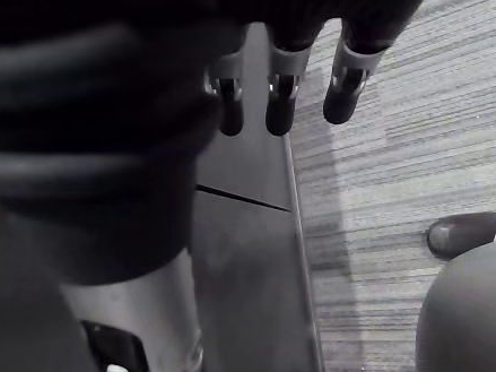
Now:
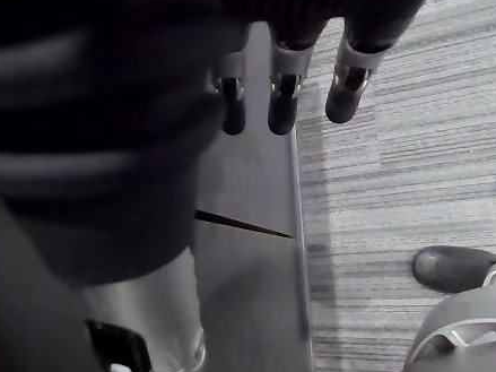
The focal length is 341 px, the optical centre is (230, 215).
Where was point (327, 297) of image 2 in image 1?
[342, 273]
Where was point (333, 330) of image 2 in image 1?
[351, 304]
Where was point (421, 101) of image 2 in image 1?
[423, 72]
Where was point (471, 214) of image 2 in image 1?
[481, 179]
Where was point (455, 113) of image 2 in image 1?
[458, 81]
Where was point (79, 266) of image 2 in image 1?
on the gripper
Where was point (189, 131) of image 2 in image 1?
on the gripper
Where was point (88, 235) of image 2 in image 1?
on the gripper
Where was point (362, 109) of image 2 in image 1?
[364, 87]
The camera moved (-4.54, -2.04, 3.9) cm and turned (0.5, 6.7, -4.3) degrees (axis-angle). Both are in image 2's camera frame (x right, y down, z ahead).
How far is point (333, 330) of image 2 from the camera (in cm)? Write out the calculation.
Match in image 1: (351, 304)
Lens distortion: small
With the camera's turn undone = (351, 304) rotated by (-0.5, -6.7, 4.3) degrees = (301, 311)
Parallax in x = 301 - 333 = -32 px
Pixels from centre = 301 - 230 = 71 px
Depth = (focal length · move right - pixels from centre · move ahead) / parallax = (341 · (-4.54) - 71 · 3.9) / (-32) = (-1548.14 - 276.9) / (-32) = -1825.04 / (-32) = 57.0 cm
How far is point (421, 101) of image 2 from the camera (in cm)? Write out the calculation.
Match in image 1: (423, 72)
Lens distortion: small
With the camera's turn undone = (423, 72) rotated by (-0.5, -6.7, 4.3) degrees = (382, 96)
Parallax in x = 382 - 421 = -39 px
Pixels from centre = 382 - 230 = 152 px
Depth = (focal length · move right - pixels from centre · move ahead) / parallax = (341 · (-4.54) - 152 · 3.9) / (-39) = (-1548.14 - 592.8) / (-39) = -2140.94 / (-39) = 54.9 cm
